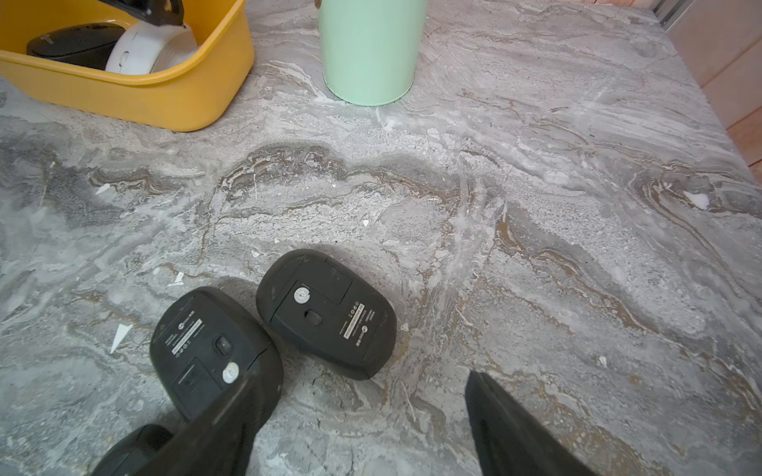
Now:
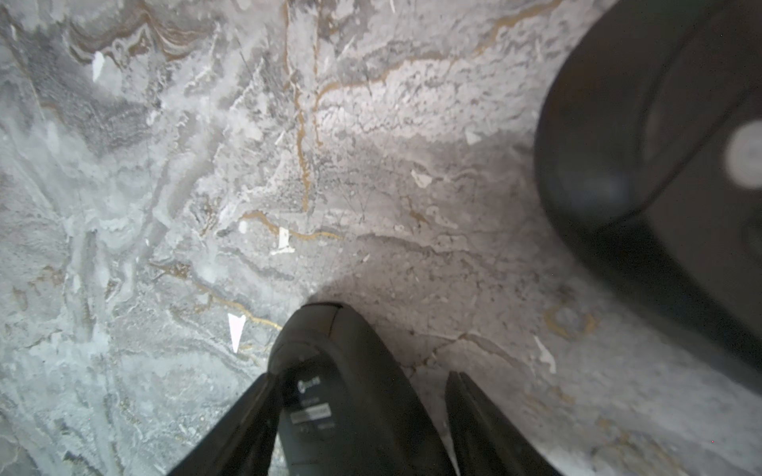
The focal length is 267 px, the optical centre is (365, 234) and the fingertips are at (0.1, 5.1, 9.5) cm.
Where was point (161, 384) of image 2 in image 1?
[14, 395]
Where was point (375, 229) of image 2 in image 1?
[230, 273]
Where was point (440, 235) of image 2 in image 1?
[258, 276]
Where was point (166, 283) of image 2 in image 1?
[76, 306]
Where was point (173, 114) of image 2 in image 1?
[139, 215]
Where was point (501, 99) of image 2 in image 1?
[287, 229]
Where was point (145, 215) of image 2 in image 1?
[87, 262]
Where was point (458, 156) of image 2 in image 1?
[270, 247]
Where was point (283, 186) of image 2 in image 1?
[189, 252]
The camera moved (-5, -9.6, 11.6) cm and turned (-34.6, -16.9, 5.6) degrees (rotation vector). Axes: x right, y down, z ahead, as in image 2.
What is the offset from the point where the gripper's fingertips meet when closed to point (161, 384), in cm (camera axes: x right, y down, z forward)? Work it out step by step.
Match in image 1: (14, 395)
Lens distortion: small
Corrected for the turn = (14, 395) rotated by (34.6, 16.9, -5.6) degrees = (205, 221)
Disparity in y = 221 - 384 = -163 px
Pixels from centre = 221 - 234 = -13 px
Depth = (focal length * move down - pixels from centre * move ahead) / disparity = (267 * (-9.6) - (-13) * 11.6) / (-163) = (-2563.2 - (-150.8)) / (-163) = -2412.4 / (-163) = 14.8 cm
Right of the camera ≈ -11.3 cm
Down from the camera ≈ 7.8 cm
Offset = (right, down, depth) - fingertips = (-11.3, 7.8, 14.8) - (0.1, 5.1, 9.5) = (-11.4, 2.7, 5.3) cm
Is that point where the fingertips would close? no
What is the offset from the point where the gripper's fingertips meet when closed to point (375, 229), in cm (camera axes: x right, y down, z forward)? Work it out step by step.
Match in image 1: (230, 273)
Lens distortion: small
Corrected for the turn = (230, 273) rotated by (34.6, 16.9, -5.6) degrees = (309, 116)
Disparity in y = 116 - 229 = -113 px
Pixels from centre = 116 - 234 = -118 px
Depth = (focal length * move down - pixels from centre * move ahead) / disparity = (267 * (-9.6) - (-118) * 11.6) / (-113) = (-2563.2 - (-1368.8)) / (-113) = -1194.4 / (-113) = 10.6 cm
Right of the camera = (x - centre x) * depth / focal length = (375 - 365) * 10.6 / 267 = 0.4 cm
Down from the camera = (y - centre y) * depth / focal length = (229 - 234) * 10.6 / 267 = -0.2 cm
Offset = (right, down, depth) - fingertips = (0.4, -0.2, 10.6) - (0.1, 5.1, 9.5) = (0.3, -5.3, 1.1) cm
Is that point where the fingertips would close? no
